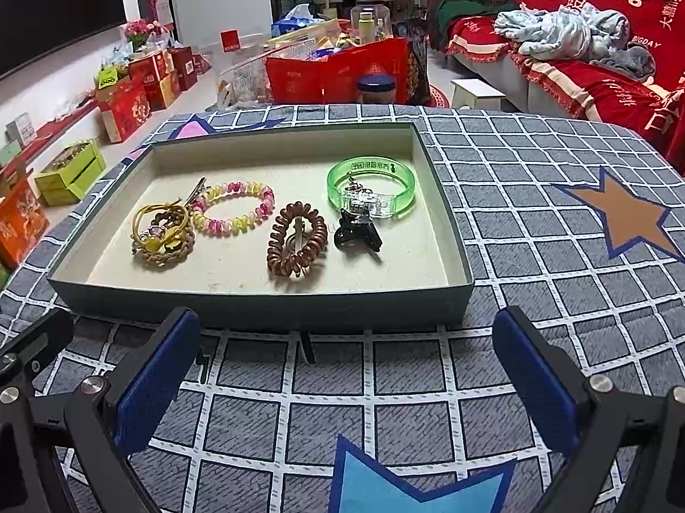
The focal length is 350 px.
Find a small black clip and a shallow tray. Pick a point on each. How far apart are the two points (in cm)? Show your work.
Small black clip: at (355, 227), depth ≈ 24.3 cm
Shallow tray: at (236, 278), depth ≈ 22.8 cm
Difference in the image plane ≈ 8.9 cm
Depth difference = 24.3 - 22.8 = 1.5 cm
Total distance = √(difference in the image plane² + depth difference²) = √(8.9² + 1.5²) = 9.0 cm
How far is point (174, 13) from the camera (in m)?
3.81
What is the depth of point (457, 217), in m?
0.27
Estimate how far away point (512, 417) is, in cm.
14.2
